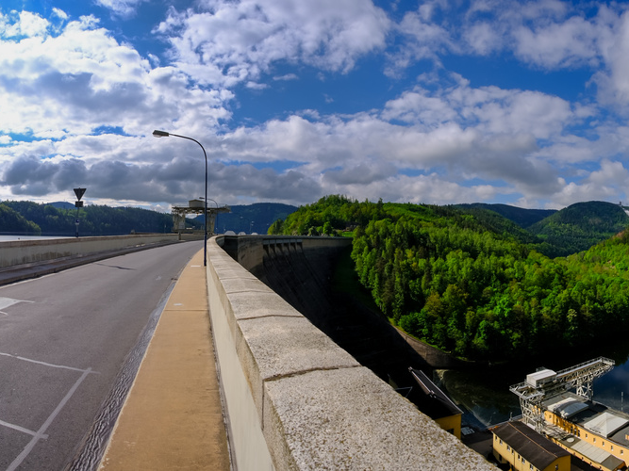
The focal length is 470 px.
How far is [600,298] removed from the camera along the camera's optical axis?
79.4 metres

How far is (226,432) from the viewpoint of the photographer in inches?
156

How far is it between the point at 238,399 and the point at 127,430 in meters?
1.23

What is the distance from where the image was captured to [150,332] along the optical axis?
8902 millimetres

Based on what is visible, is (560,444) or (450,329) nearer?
(560,444)

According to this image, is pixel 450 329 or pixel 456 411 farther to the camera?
pixel 450 329

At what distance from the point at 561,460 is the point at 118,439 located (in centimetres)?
3250

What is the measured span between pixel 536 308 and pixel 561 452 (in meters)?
40.3

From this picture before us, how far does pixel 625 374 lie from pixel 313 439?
6794cm

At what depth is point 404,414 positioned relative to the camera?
1.85 meters

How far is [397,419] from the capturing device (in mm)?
1789

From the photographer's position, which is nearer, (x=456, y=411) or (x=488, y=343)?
(x=456, y=411)

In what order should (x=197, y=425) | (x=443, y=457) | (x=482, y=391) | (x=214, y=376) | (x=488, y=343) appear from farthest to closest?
(x=488, y=343) → (x=482, y=391) → (x=214, y=376) → (x=197, y=425) → (x=443, y=457)

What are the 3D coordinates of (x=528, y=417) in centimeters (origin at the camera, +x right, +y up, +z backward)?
(1746, -1496, -3907)

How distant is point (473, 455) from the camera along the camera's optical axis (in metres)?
1.42

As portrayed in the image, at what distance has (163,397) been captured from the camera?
15.8 ft

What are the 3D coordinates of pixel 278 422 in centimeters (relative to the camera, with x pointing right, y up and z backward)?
(-14, -71, -179)

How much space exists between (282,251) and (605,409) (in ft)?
116

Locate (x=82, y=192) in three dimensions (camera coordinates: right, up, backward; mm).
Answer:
(-10136, 1867, -20451)

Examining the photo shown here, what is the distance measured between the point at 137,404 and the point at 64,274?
16.6 m

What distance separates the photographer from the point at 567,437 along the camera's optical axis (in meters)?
36.7

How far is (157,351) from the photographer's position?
679 cm

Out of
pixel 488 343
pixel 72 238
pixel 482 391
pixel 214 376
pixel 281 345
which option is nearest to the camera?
pixel 281 345
